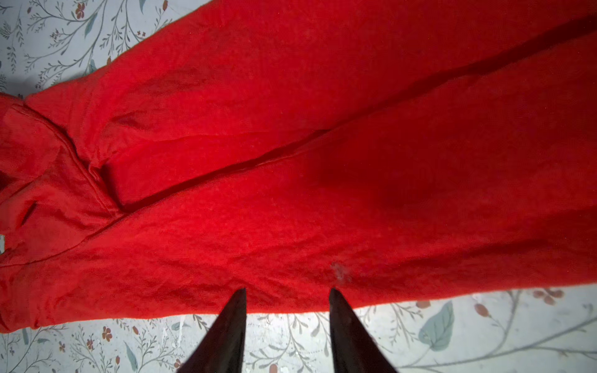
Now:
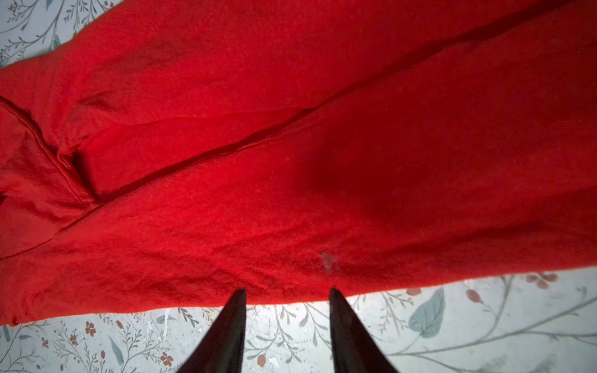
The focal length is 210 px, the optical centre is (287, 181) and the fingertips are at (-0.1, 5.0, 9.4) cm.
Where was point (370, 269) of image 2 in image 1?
[380, 281]
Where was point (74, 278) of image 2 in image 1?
[95, 284]
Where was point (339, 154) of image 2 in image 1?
[351, 172]
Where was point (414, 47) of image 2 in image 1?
[420, 77]
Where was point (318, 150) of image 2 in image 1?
[331, 167]
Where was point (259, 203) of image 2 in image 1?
[275, 216]
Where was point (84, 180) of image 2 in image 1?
[110, 191]
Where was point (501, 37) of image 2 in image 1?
[500, 72]
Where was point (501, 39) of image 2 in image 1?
[500, 74]
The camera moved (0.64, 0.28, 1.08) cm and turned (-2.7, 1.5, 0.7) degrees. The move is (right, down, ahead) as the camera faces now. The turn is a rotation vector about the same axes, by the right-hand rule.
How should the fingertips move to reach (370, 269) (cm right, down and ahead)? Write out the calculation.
Match in image 1: (380, 281)
Lens distortion: small
With the camera's turn undone = (380, 281) rotated by (2.7, -1.5, -0.7) degrees = (373, 267)
Parallax in x = 373 - 370 = 3 px, too small to triangulate
Estimated depth ≈ 12.9 cm
Right of the camera ≈ 5.1 cm
Down from the camera ≈ 5.1 cm
Offset = (right, down, depth) - fingertips = (5.1, 5.1, 12.9) - (-0.1, 5.0, 9.4) = (5.2, 0.1, 3.5) cm
Is that point where the fingertips would close? no
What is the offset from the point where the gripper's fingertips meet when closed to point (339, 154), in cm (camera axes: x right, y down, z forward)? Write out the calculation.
Match in image 1: (351, 172)
Lens distortion: small
With the camera's turn undone = (351, 172) rotated by (2.7, -1.5, -0.7) degrees = (345, 161)
Parallax in y = 161 - 154 = 7 px, too small to triangulate
Estimated depth ≈ 12.9 cm
Right of the camera = (x - centre x) × depth / focal length = (339 - 287) × 12.9 / 210 = 3.2 cm
Down from the camera = (y - centre y) × depth / focal length = (154 - 181) × 12.9 / 210 = -1.7 cm
Offset = (right, down, depth) - fingertips = (3.2, -1.7, 12.9) - (-0.1, 5.0, 9.4) = (3.3, -6.7, 3.5) cm
Is that point where the fingertips would close? no
